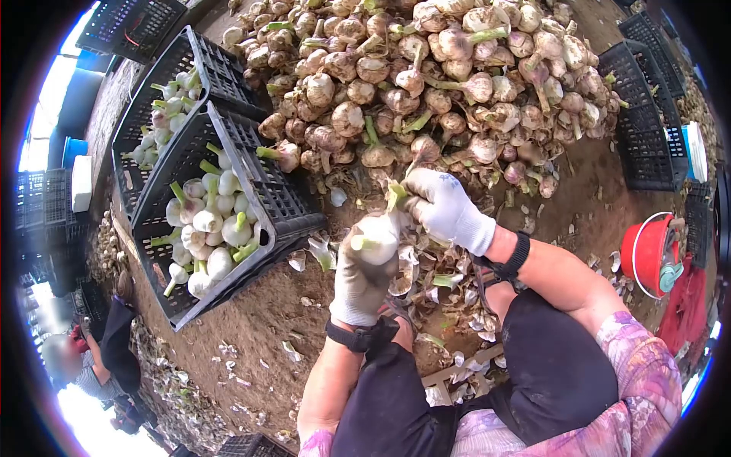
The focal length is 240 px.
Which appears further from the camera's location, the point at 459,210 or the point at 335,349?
the point at 335,349

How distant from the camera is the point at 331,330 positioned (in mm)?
287

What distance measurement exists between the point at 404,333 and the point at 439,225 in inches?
10.48

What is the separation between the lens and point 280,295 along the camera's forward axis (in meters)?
0.542

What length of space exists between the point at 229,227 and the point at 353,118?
309 mm

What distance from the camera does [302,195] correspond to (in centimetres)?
48.2

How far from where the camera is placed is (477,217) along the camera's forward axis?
25.7cm

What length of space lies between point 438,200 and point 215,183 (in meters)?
0.411

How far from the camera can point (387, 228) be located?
0.279 meters

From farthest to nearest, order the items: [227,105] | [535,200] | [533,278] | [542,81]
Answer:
1. [535,200]
2. [227,105]
3. [542,81]
4. [533,278]

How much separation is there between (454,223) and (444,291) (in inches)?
11.95

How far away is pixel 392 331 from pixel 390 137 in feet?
1.067

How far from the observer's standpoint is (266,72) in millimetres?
433

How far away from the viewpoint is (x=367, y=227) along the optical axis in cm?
28.1

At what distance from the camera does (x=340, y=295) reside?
28.4 cm

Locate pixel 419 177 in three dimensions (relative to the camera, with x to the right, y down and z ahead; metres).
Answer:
(0.053, -0.056, 0.275)

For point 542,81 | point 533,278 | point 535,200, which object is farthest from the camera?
point 535,200

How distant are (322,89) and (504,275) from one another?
15.27 inches

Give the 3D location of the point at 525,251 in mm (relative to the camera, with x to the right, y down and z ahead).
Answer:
(179, 32, 237)

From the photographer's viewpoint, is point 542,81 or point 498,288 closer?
point 542,81

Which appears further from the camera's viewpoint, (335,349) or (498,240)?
(335,349)

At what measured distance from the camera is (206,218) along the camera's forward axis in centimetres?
35.9

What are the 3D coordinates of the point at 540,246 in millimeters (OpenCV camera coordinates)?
(202, 28, 235)
